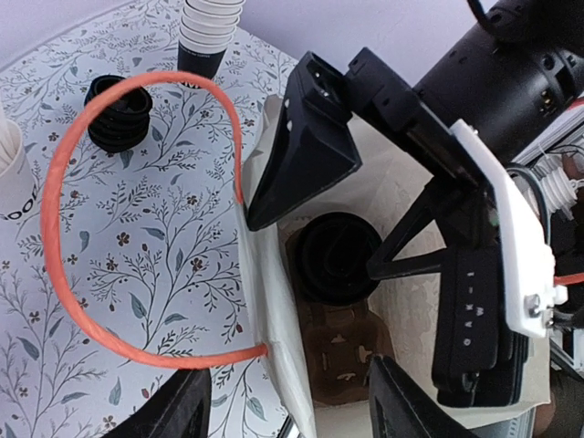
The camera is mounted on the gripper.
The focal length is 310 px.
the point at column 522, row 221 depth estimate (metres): 0.076
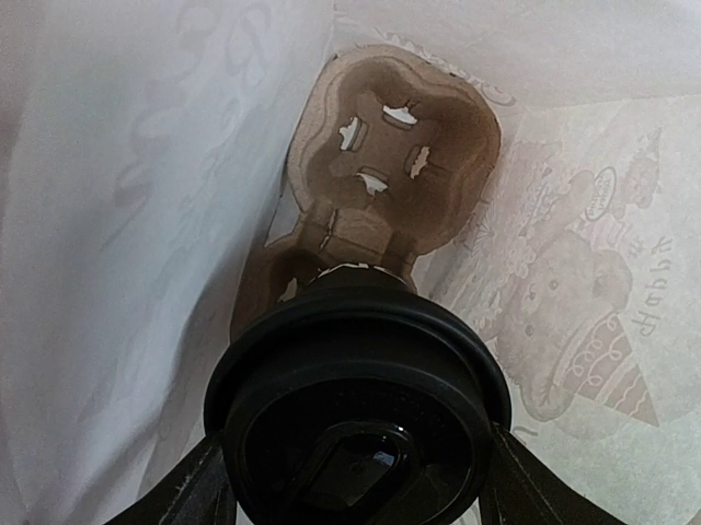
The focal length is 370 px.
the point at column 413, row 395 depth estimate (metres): 0.077
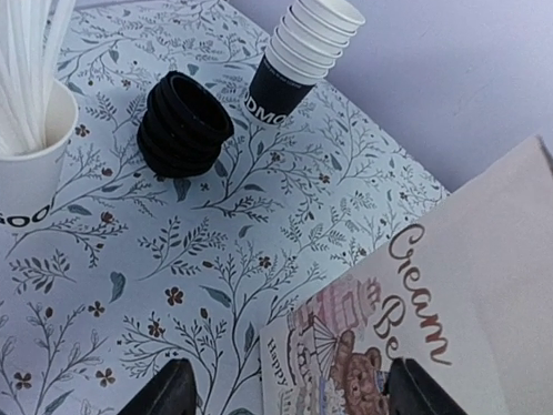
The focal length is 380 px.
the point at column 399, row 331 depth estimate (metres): 0.185
